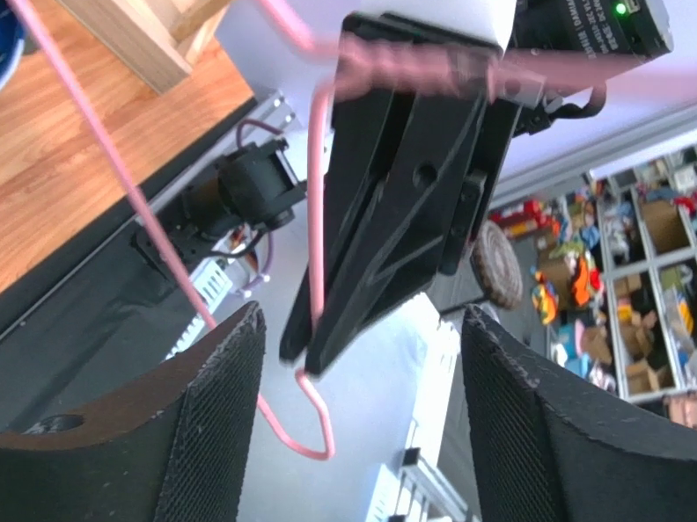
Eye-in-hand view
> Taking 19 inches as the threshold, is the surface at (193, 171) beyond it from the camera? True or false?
true
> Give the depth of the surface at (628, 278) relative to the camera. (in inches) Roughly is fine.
182 inches
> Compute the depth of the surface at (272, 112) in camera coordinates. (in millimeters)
843 millimeters
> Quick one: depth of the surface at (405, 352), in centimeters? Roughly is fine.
95 centimeters
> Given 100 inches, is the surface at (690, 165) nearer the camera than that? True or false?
false
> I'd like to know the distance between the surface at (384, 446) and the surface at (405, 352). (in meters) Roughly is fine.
0.18 meters
